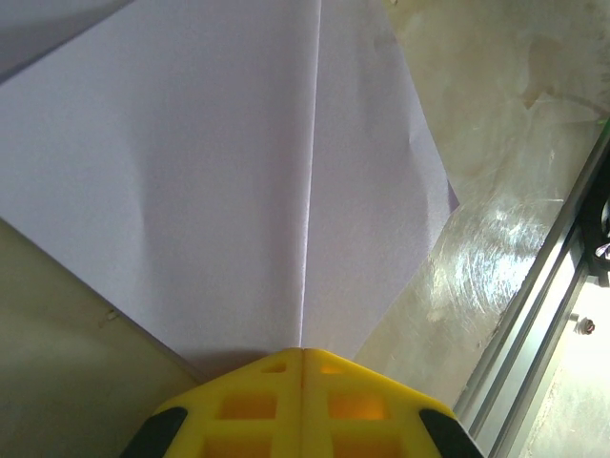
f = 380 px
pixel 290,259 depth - 9 centimeters
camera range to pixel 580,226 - 22 centimeters
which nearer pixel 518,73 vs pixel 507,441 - pixel 518,73
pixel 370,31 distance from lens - 10 centimeters
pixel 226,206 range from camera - 8 centimeters
